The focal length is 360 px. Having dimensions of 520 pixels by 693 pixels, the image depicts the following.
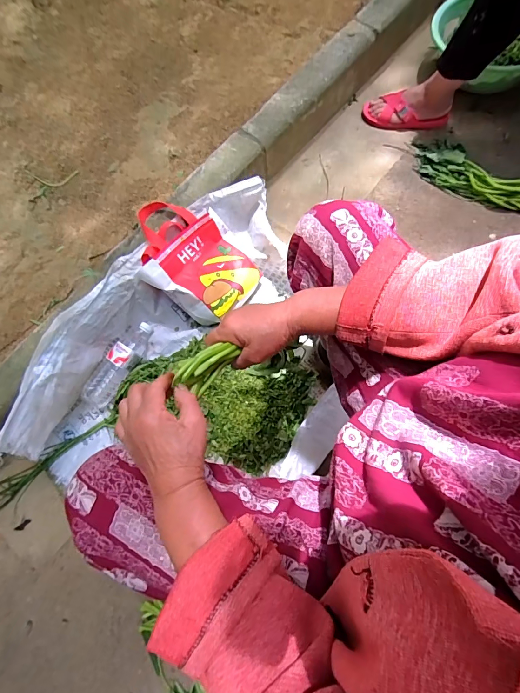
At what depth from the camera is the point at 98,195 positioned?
3.190 ft

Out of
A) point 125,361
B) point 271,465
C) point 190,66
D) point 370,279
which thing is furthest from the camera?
point 190,66

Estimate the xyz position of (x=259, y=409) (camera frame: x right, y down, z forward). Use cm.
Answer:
(-0.2, 13.9, 78.8)

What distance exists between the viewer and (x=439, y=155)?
949 millimetres

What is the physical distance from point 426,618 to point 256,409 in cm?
61.7

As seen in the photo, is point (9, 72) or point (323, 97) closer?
point (323, 97)

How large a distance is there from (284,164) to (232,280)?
16.54 inches

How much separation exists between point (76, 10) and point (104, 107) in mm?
537

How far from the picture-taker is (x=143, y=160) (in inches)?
39.56

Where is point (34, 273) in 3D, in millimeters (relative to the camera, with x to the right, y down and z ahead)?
(-561, -182, 892)

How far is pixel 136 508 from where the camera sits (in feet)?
1.144

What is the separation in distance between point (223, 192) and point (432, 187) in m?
0.564

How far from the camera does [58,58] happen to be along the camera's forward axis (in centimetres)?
120.3

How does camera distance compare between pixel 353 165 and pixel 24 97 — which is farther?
pixel 24 97

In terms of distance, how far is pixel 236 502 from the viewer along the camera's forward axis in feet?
1.274

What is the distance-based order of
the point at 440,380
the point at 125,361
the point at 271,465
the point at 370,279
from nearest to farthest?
the point at 440,380
the point at 370,279
the point at 271,465
the point at 125,361

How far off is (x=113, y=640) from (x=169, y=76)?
1.454m

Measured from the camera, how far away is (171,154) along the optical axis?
3.276 ft

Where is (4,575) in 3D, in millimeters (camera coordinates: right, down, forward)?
(-520, 467, 733)

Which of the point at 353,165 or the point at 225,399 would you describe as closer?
the point at 225,399

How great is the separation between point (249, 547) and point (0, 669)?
724mm

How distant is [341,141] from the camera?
1.051 metres

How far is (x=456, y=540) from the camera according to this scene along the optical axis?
198mm
